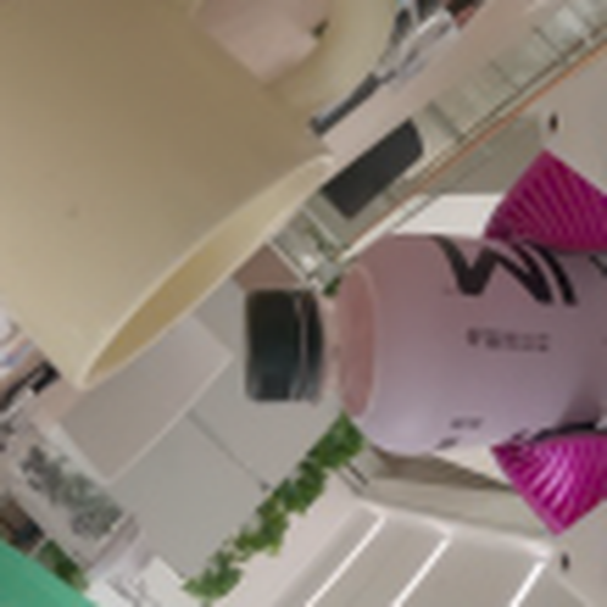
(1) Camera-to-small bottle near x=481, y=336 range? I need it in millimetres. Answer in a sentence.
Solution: The z-distance from the camera to the small bottle near x=481, y=336 is 95 millimeters.
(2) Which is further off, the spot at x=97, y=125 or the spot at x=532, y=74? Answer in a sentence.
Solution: From the camera's viewpoint, the farther of the spot at x=97, y=125 and the spot at x=532, y=74 is the spot at x=532, y=74.
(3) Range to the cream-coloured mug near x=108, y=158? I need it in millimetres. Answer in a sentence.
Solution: Looking through the camera, the cream-coloured mug near x=108, y=158 is about 82 millimeters away.
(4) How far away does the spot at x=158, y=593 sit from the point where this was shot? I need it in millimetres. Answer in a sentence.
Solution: The z-distance from the camera to the spot at x=158, y=593 is 5219 millimeters.
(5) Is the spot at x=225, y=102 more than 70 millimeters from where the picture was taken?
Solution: yes
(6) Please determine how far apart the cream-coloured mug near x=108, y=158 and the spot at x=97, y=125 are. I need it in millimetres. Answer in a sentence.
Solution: The cream-coloured mug near x=108, y=158 and the spot at x=97, y=125 sit about 8 millimeters from each other.
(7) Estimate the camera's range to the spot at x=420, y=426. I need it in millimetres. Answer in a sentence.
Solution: The depth at the spot at x=420, y=426 is 98 millimeters.
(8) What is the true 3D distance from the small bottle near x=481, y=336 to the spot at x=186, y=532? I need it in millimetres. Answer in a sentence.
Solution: Measured point to point, the small bottle near x=481, y=336 and the spot at x=186, y=532 are 2912 millimeters apart.
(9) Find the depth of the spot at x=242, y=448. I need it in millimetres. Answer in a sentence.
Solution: The spot at x=242, y=448 lies at roughly 2843 millimeters from the camera.
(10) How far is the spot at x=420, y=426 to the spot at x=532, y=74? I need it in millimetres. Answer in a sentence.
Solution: A string stretched from the spot at x=420, y=426 to the spot at x=532, y=74 would measure 3474 millimeters.
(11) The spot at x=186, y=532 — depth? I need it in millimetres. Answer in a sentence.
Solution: Relative to the camera, the spot at x=186, y=532 sits at a depth of 2583 millimeters.
